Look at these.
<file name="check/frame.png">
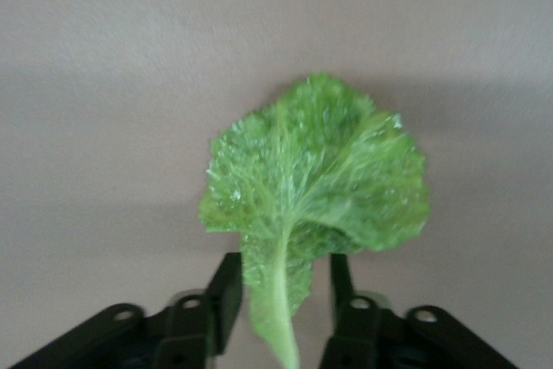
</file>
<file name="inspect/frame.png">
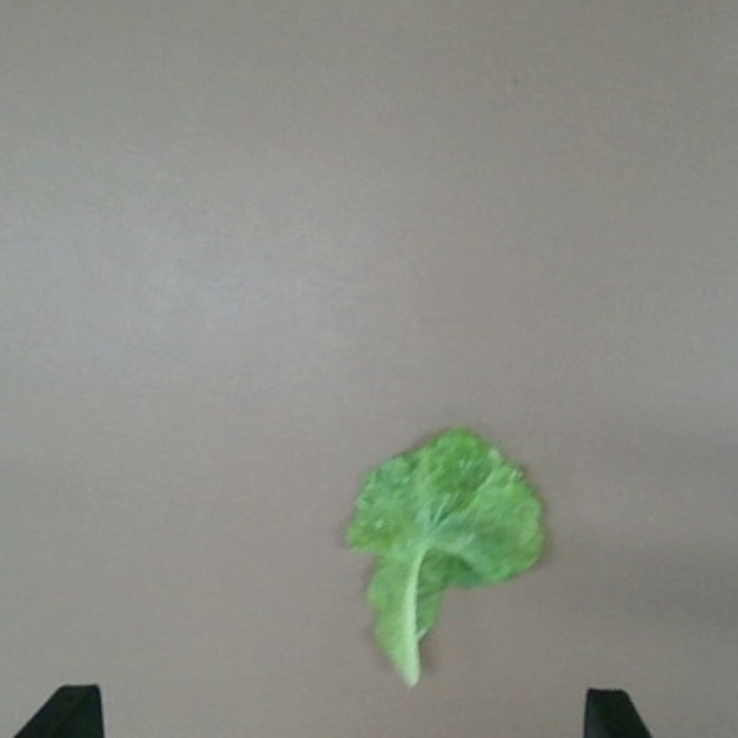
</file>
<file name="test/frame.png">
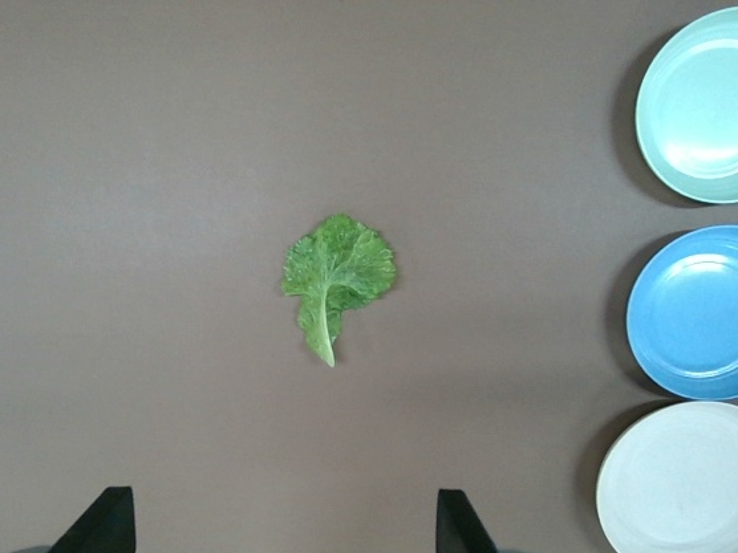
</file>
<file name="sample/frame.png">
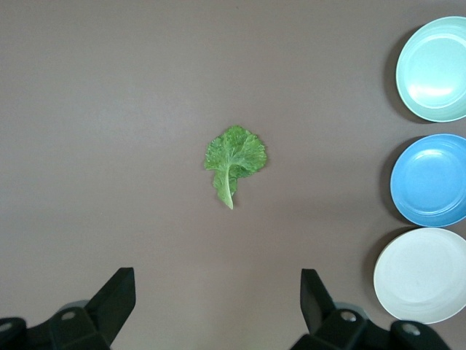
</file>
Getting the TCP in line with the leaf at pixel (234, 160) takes 0.008 metres to the right and 0.061 metres up.
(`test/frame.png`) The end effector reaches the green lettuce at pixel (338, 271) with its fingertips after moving 0.033 metres to the right, 0.085 metres up and 0.436 metres forward.
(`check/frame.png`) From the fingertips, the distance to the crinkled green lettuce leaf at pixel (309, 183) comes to 0.059 metres.
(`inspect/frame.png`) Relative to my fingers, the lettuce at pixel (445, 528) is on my right.
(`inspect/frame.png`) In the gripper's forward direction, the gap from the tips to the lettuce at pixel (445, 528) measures 0.388 metres.
